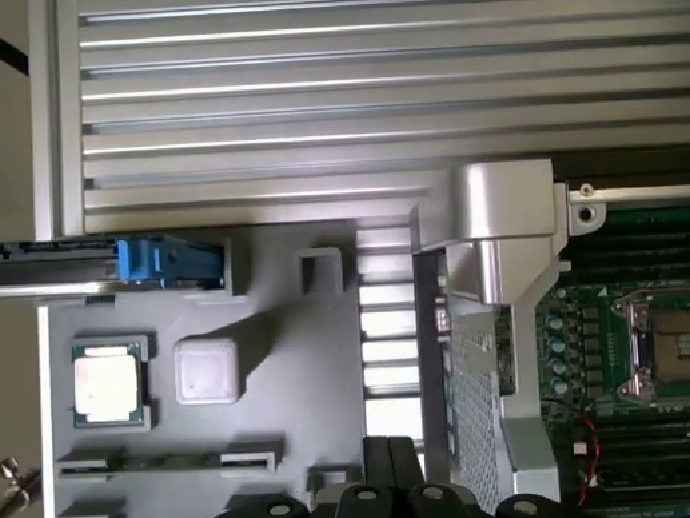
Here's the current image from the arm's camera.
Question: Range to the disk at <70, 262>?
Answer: about 8.6 in

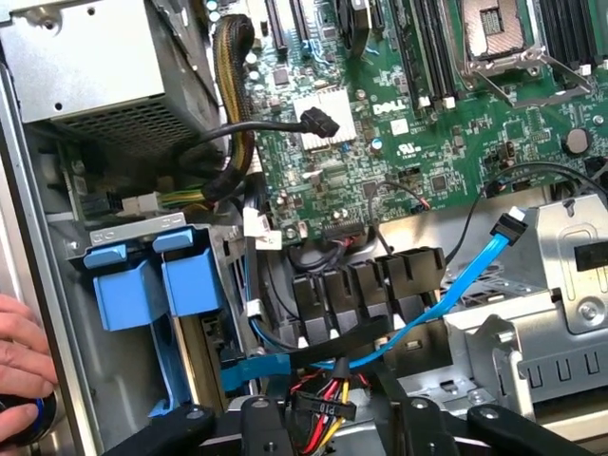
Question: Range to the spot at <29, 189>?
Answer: about 6.3 in

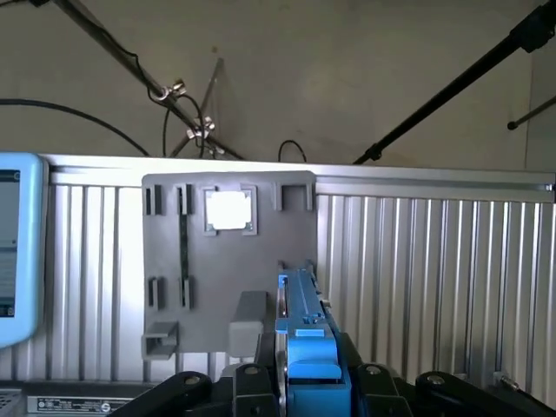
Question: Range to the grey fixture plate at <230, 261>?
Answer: about 16.1 in

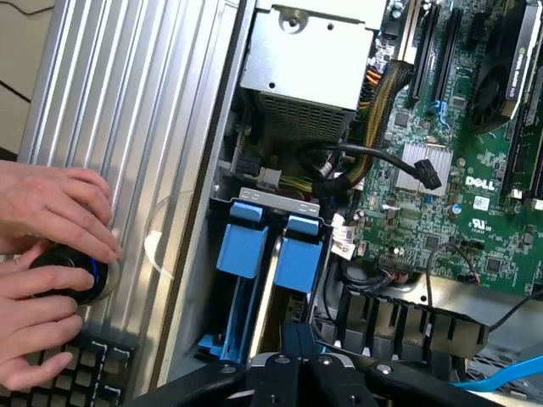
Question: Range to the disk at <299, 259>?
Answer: about 7.2 in

